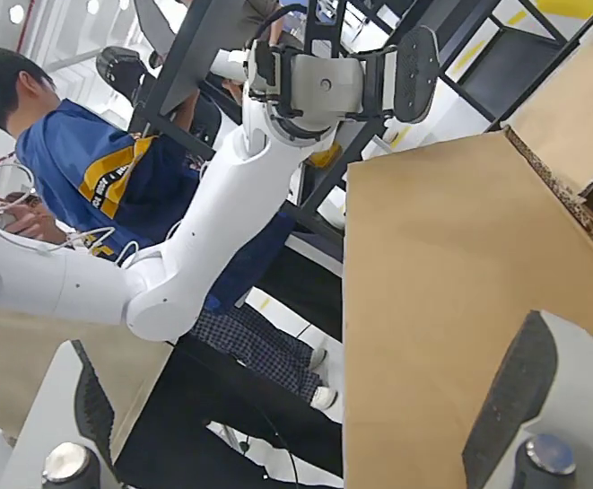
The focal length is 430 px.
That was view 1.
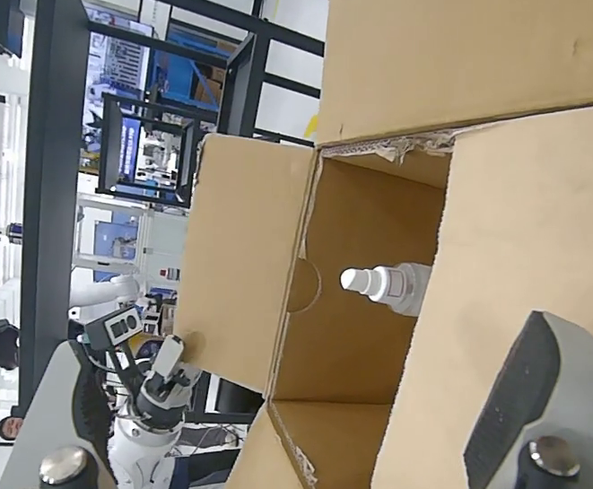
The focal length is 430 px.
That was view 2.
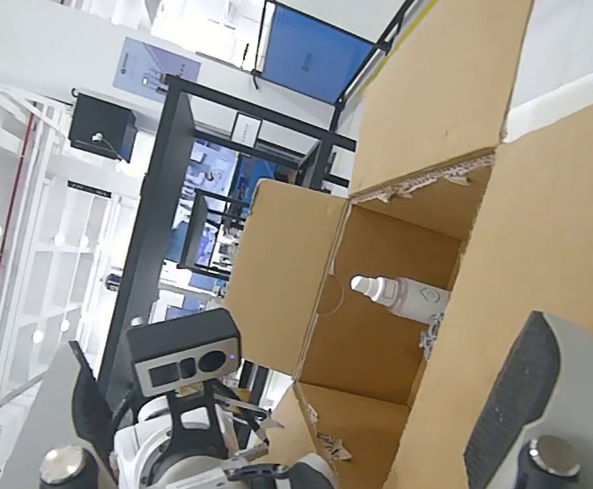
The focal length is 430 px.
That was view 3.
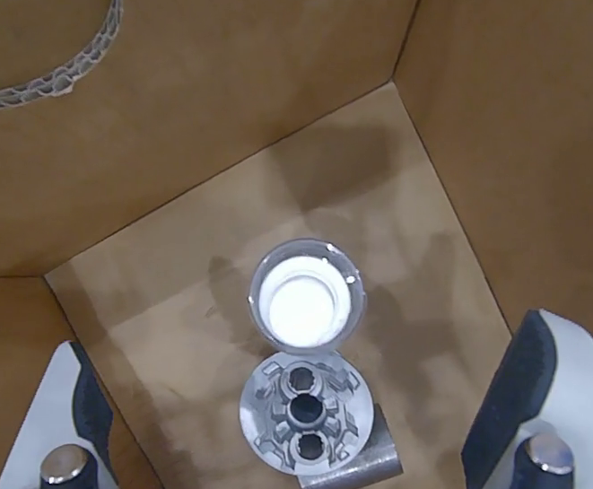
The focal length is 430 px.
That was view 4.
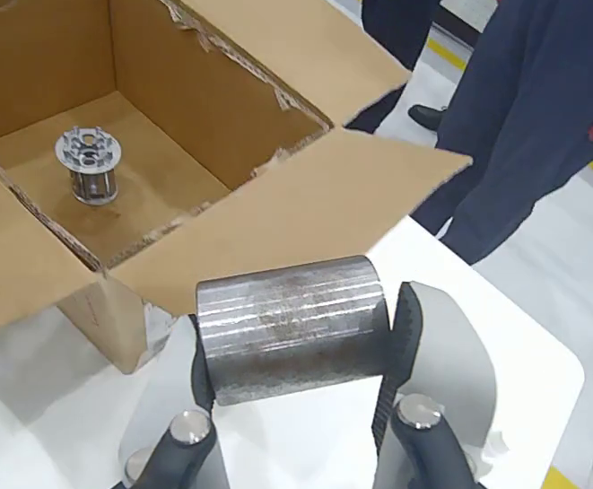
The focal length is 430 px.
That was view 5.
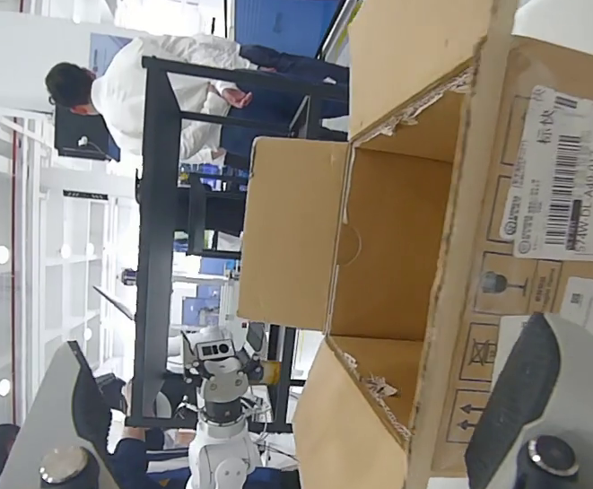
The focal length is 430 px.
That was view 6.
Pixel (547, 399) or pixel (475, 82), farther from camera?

pixel (475, 82)

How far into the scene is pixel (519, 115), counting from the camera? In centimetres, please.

21.1

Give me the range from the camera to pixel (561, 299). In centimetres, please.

22.1

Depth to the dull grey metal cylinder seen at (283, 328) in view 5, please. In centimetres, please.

11.2

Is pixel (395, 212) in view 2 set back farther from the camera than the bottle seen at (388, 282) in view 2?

yes

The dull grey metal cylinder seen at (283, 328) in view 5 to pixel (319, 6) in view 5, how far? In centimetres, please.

42.4

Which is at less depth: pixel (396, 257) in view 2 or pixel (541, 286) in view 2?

pixel (541, 286) in view 2

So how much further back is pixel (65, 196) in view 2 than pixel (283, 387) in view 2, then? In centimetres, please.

47.1

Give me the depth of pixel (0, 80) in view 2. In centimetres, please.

403.7

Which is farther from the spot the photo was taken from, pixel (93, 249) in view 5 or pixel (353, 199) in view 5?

pixel (93, 249) in view 5

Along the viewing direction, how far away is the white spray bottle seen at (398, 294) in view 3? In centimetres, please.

42.1

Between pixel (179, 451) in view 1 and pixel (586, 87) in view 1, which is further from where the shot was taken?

pixel (179, 451) in view 1

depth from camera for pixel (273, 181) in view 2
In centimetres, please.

38.3

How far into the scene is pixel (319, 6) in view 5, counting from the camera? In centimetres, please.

44.8

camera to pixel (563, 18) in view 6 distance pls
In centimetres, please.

38.7

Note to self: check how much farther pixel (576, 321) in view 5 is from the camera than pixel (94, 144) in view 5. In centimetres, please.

89.9

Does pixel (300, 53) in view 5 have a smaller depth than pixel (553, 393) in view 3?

no

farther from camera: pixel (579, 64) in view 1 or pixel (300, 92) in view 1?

pixel (300, 92) in view 1

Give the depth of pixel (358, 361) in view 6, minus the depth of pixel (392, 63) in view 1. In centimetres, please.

9.3

